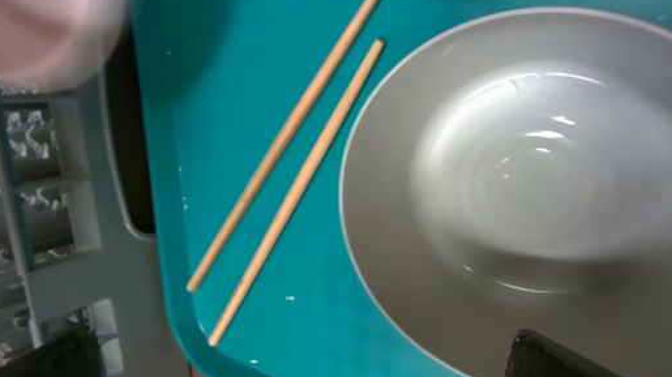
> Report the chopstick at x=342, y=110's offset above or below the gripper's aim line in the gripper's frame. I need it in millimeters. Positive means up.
22
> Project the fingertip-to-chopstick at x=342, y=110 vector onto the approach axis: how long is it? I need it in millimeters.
136
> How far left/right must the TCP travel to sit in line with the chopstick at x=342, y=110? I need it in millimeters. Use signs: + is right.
19
